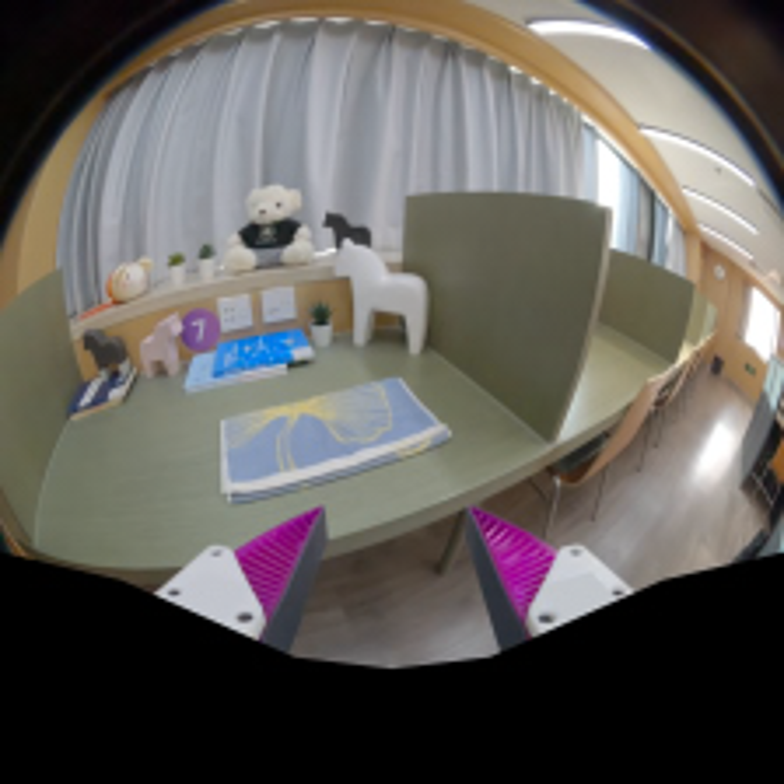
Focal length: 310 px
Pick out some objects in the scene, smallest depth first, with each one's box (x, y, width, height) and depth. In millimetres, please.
- pink horse figurine: [140, 315, 42, 63], 577 mm
- blue book: [186, 354, 101, 38], 628 mm
- small potted plant: [168, 252, 18, 35], 654 mm
- purple round sign: [182, 308, 38, 46], 673 mm
- blue book: [214, 329, 101, 49], 696 mm
- white horse figurine: [336, 238, 91, 116], 699 mm
- white teddy bear: [224, 186, 91, 87], 703 mm
- small potted plant: [312, 301, 20, 45], 750 mm
- black horse figurine: [322, 214, 49, 34], 764 mm
- wooden chair: [546, 368, 126, 171], 780 mm

